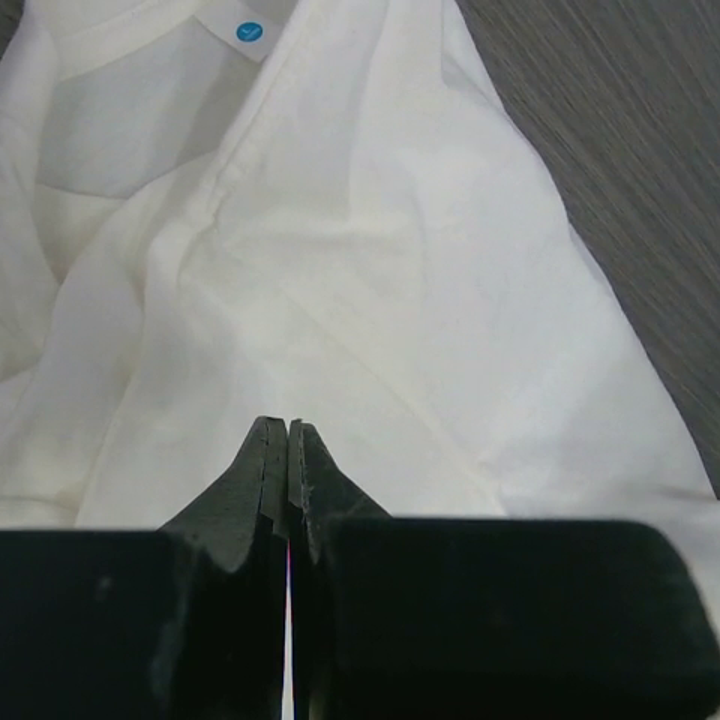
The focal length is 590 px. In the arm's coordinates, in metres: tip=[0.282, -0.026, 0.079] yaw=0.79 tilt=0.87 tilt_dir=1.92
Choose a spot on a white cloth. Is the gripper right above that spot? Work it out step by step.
White cloth: at (212, 239)
Spot straight below the gripper: (215, 402)
Error right in the image ≈ 0.000 m
Error up in the image ≈ 0.054 m
Image right, in the arm's axes = (cos(yaw), sin(yaw)) = (cos(0.79), sin(0.79)) = (0.704, 0.710)
Image up, in the arm's axes = (-sin(yaw), cos(yaw)) = (-0.710, 0.704)
Move = error right × image right + error up × image up = 0.000 × (0.704, 0.710) + 0.054 × (-0.710, 0.704) = (-0.038, 0.038) m
New position = tip + move = (0.282, -0.026) + (-0.038, 0.038) = (0.244, 0.012) m
Length of the move = √((-0.038)² + 0.038²) = 0.054 m
Lined up (within 0.02 m)? 0.054 ≥ 0.02, so no
